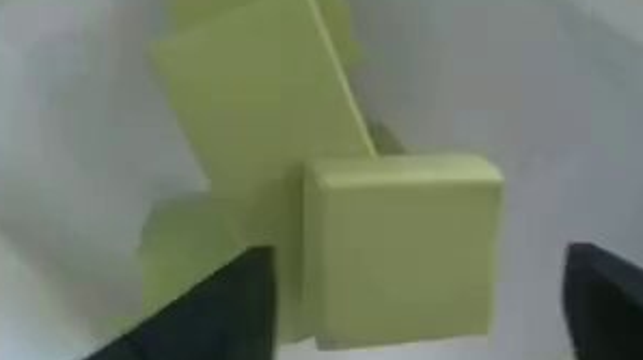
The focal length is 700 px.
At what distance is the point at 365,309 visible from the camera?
117mm

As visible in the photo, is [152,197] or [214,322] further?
[152,197]

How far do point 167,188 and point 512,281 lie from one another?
0.098 m

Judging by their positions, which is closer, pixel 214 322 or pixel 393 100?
pixel 214 322

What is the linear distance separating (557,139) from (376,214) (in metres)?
0.087

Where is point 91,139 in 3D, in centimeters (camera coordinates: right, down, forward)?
(-5.6, -1.0, 17.4)

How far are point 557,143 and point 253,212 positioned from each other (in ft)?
0.304

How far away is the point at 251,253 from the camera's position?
0.103m

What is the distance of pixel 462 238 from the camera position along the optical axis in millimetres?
116

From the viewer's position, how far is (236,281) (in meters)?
0.092

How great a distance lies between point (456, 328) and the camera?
0.120 meters

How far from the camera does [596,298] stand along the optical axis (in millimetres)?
92

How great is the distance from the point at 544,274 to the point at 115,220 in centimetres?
11.8

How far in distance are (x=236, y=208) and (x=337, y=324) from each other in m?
0.028

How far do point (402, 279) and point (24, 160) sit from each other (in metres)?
0.105

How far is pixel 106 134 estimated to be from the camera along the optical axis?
0.173 meters

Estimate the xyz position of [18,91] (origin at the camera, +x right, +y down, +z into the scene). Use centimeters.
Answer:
(-7.0, -2.1, 16.6)

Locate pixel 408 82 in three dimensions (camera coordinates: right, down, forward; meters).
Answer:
(0.022, -0.024, 0.170)

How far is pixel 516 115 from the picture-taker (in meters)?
0.176

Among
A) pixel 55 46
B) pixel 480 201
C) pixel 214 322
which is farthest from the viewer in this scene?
pixel 55 46

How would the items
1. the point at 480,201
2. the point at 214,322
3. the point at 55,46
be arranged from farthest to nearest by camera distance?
1. the point at 55,46
2. the point at 480,201
3. the point at 214,322

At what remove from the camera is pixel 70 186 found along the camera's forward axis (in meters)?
0.178

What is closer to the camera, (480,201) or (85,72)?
(480,201)
